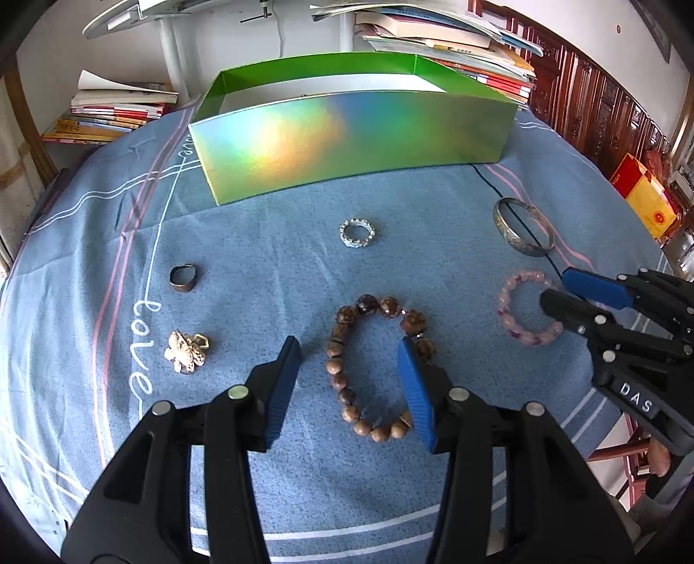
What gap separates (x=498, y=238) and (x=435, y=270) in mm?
65

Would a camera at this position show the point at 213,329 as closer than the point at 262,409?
No

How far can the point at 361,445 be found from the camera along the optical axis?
10.1 cm

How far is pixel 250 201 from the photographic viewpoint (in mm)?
189

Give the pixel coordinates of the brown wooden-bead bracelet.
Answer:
(378,365)

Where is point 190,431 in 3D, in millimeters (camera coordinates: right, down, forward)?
(-48, 48, 62)

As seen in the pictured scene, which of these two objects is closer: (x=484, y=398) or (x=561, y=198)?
(x=484, y=398)

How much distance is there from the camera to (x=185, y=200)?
19.6cm

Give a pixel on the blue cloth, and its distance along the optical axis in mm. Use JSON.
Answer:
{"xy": [260, 269], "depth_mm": 155}

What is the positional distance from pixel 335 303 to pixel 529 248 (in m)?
0.145

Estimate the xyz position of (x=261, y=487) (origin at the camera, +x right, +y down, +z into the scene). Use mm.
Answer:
(-38, 96, 88)

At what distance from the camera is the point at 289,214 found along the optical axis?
181mm

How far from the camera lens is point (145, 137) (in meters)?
0.291

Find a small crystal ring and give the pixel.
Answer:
(357, 233)

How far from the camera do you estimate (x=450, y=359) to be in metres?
0.124

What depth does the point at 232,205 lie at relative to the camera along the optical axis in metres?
0.188

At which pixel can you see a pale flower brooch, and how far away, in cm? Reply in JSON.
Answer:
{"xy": [187, 350], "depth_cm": 11.2}

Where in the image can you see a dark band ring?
(182, 278)

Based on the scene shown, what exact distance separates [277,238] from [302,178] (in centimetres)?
5.6

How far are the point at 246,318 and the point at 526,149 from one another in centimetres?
36.0

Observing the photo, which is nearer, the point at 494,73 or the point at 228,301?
the point at 228,301

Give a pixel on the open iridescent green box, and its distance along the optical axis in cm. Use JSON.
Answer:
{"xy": [347, 143], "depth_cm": 17.7}

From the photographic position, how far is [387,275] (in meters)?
0.154
